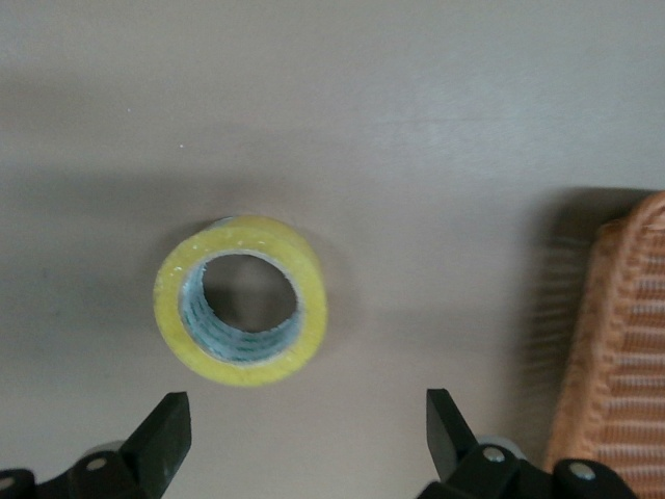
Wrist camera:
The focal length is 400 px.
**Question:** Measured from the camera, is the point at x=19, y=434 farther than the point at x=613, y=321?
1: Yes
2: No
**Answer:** 1

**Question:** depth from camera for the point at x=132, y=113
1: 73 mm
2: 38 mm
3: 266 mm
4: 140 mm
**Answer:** 3

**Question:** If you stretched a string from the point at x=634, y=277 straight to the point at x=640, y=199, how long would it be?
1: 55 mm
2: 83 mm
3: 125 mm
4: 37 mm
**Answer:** 2

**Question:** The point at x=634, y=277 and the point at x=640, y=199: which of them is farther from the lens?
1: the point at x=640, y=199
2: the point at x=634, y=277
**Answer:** 1

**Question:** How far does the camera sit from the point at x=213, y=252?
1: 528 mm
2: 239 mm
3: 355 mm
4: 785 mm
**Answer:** 2

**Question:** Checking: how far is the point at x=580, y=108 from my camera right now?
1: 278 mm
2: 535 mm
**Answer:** 1

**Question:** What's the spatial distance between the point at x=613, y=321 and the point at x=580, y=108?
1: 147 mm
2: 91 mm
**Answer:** 1

